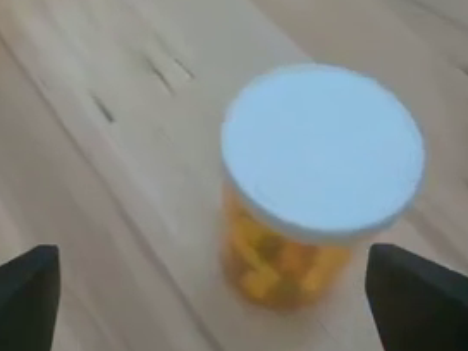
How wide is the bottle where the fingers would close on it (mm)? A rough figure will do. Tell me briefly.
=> Just about 42 mm.
